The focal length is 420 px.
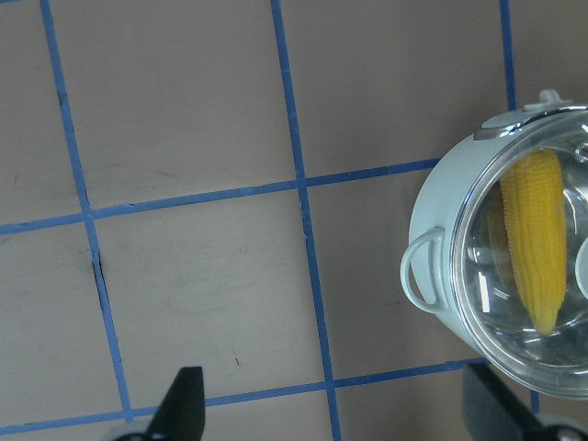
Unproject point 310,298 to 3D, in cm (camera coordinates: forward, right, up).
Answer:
(48.6, 1.5, -9.0)

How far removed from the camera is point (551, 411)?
1.655 feet

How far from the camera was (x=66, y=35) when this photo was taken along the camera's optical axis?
17.65 inches

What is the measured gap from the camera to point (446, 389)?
501 mm

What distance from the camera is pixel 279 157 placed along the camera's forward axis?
46.7 cm

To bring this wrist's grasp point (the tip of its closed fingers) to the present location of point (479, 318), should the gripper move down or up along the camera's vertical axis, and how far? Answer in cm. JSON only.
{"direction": "down", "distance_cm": 2.4}

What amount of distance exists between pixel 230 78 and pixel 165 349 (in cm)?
31.4

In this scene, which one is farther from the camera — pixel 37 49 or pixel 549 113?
pixel 37 49

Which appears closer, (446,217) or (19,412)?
(446,217)

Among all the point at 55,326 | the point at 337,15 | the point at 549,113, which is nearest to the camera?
the point at 549,113

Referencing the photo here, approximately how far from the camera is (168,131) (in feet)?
1.515

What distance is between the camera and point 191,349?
0.492 meters

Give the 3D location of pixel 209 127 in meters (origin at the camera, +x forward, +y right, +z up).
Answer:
(0.462, -0.097, 0.101)

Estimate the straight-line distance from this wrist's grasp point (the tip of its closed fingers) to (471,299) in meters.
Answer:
0.233

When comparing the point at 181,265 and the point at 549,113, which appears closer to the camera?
the point at 549,113

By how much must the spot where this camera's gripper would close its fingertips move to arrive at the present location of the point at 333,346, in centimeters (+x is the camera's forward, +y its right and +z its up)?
(33.3, 2.9, -8.9)

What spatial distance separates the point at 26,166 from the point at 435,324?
19.38 inches

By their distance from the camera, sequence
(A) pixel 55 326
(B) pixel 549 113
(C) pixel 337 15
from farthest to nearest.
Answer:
1. (A) pixel 55 326
2. (C) pixel 337 15
3. (B) pixel 549 113

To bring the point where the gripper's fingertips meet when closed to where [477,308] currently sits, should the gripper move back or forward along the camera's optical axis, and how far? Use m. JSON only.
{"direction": "forward", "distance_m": 0.194}

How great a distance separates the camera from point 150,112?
0.459 metres

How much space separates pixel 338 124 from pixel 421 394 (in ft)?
1.080

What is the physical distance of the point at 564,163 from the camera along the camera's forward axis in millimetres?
397

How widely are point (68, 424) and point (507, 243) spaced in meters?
0.534

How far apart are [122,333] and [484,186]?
0.412 metres

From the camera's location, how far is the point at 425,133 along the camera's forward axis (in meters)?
0.465

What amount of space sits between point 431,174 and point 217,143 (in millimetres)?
228

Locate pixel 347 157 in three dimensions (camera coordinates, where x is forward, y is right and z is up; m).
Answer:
(0.467, 0.055, 0.068)
